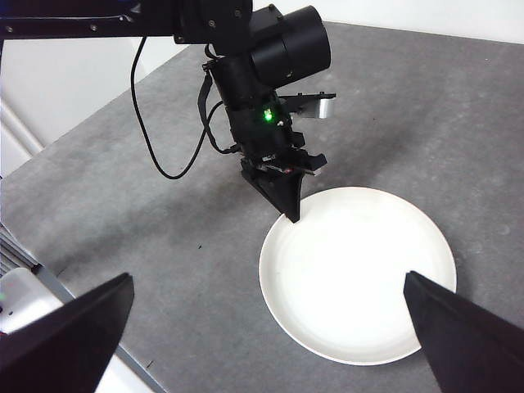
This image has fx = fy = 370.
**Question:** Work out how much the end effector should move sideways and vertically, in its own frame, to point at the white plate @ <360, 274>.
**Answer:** right 107 millimeters; down 170 millimeters

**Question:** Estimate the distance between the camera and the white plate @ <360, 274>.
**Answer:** 430 millimeters

